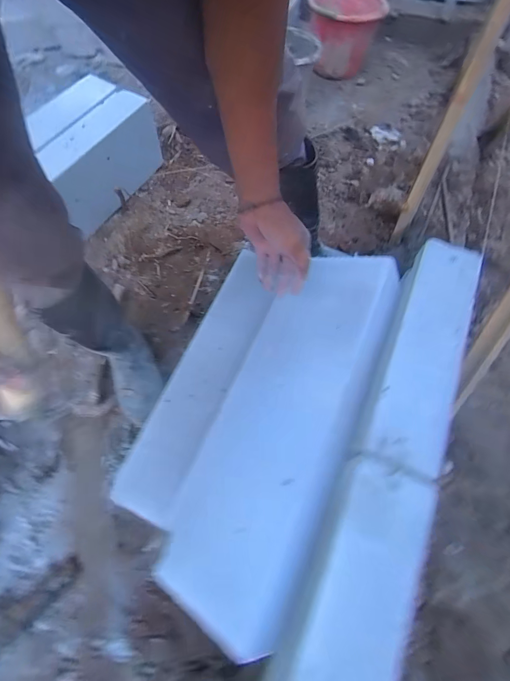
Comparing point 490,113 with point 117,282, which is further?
point 490,113

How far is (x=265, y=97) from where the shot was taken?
36.3cm

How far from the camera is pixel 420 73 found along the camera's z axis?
4.288 feet

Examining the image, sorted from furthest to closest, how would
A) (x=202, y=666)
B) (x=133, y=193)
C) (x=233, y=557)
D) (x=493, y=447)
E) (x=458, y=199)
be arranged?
(x=133, y=193) > (x=458, y=199) > (x=493, y=447) > (x=202, y=666) > (x=233, y=557)

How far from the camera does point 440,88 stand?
1.201 metres

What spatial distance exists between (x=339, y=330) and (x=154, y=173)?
86.3 centimetres

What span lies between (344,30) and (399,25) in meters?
0.537

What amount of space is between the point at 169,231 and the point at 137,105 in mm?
336

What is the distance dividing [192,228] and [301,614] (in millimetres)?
884

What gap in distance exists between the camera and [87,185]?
0.857 meters

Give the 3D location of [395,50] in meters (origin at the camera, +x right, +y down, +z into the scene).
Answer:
(0.583, -1.201, 1.365)

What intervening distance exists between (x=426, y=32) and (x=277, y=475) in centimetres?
182.5

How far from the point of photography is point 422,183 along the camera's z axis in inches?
30.62

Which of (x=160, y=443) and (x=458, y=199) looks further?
(x=458, y=199)

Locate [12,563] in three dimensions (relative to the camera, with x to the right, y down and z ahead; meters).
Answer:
(-0.484, 0.443, 0.656)

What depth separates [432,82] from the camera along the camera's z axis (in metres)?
1.291

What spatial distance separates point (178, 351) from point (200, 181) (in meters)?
0.584

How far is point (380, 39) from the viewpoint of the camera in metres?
1.408

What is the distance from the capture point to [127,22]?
1.180ft

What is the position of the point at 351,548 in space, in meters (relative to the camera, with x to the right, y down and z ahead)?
(0.119, 0.254, 0.403)

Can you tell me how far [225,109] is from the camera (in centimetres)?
37.0

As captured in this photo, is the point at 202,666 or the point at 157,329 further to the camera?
the point at 157,329

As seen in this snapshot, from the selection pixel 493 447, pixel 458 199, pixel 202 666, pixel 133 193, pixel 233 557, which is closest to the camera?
pixel 233 557
